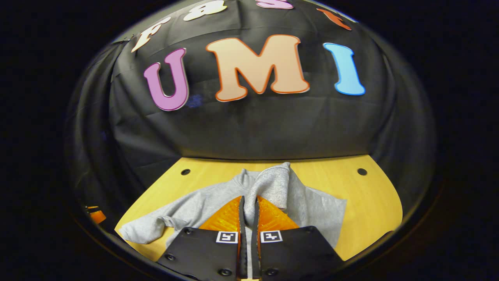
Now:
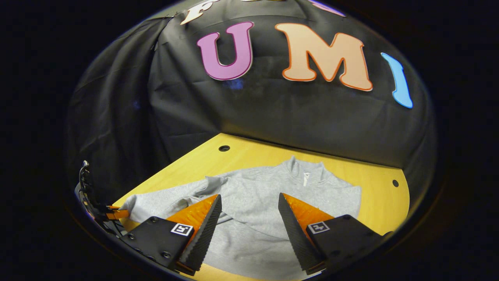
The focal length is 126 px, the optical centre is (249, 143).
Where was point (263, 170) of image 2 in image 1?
[218, 186]
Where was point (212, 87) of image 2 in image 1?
[163, 118]
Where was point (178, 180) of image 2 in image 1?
[153, 206]
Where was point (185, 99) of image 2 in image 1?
[143, 132]
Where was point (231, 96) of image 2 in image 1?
[180, 124]
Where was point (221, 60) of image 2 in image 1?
[164, 91]
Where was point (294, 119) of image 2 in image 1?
[237, 135]
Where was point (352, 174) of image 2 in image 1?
[306, 172]
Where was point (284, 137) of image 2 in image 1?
[233, 153]
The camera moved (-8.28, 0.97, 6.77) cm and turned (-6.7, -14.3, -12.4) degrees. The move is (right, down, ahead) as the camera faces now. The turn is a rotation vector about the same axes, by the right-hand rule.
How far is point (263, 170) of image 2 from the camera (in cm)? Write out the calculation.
Same point in image 1: (218, 186)
Lens distortion: too large to triangulate
Estimated depth ≈ 43.0 cm
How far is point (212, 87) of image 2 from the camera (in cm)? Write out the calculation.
Same point in image 1: (163, 118)
Lens distortion: too large to triangulate
Estimated depth ≈ 53.1 cm
